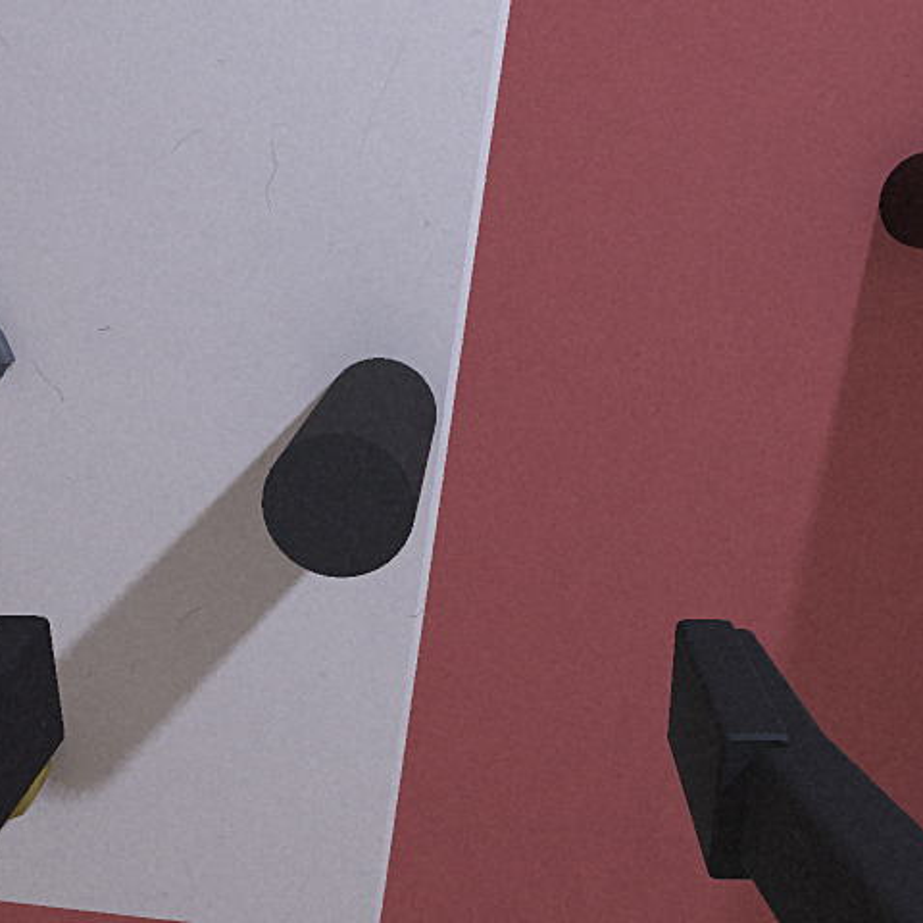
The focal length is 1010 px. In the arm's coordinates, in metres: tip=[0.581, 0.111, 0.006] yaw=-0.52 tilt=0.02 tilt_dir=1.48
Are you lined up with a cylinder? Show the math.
Cylinder: at (352, 472)
Where the gripper would land: (406, 518)
Offset right in the picture ≈ -0.010 m
Offset up in the picture ≈ 0.009 m
Picture right, in the arm's axes = (cos(yaw), sin(yaw)) = (cos(-0.52), sin(-0.52)) = (0.868, -0.497)
Picture up, in the arm's axes = (-sin(yaw), cos(yaw)) = (0.497, 0.868)
Move = offset right × picture right + offset up × picture up = -0.010 × (0.868, -0.497) + 0.009 × (0.497, 0.868) = (-0.004, 0.013) m
New position = tip + move = (0.581, 0.111) + (-0.004, 0.013) = (0.577, 0.124) m
Length of the move = √((-0.004)² + 0.013²) = 0.014 m
Lined up (within 0.02 m)? 0.014 < 0.02, so yes
